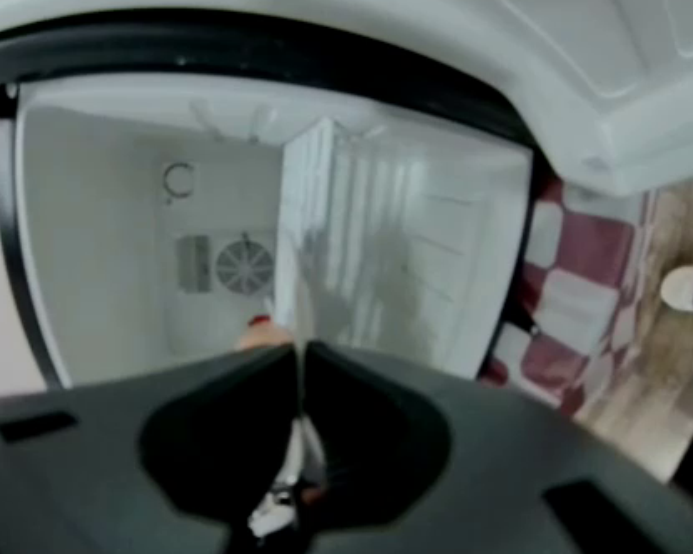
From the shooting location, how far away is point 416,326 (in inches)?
15.31

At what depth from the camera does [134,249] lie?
0.723ft

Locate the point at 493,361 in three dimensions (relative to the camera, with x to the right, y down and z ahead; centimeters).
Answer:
(19.7, 11.7, 32.7)

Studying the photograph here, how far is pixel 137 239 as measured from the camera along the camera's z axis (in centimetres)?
22.7

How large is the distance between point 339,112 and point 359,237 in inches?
10.52

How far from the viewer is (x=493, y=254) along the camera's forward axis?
0.873 ft

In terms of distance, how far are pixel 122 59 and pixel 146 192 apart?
245mm

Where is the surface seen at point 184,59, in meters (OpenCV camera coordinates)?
(-0.054, -0.074, 0.054)

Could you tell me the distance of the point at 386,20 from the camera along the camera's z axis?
0.050 metres

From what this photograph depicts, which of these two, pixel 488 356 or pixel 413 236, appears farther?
pixel 413 236

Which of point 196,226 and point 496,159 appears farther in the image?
point 196,226

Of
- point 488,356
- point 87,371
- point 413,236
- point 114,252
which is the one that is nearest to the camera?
point 87,371

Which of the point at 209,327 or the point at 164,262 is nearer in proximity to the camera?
the point at 164,262

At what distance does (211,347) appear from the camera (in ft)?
1.215

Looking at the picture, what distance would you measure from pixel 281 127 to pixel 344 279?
10.95 inches

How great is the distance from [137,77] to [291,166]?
0.174 meters

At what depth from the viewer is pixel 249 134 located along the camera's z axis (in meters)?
0.194

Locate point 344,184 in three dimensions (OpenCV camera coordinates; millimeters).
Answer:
(0, -134, 350)

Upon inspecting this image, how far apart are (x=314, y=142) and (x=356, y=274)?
10.79 inches

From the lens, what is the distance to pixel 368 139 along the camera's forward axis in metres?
0.190

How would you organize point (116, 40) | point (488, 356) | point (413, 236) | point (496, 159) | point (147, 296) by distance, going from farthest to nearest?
1. point (413, 236)
2. point (488, 356)
3. point (147, 296)
4. point (496, 159)
5. point (116, 40)

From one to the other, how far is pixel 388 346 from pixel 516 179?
0.325m

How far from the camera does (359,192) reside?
364mm
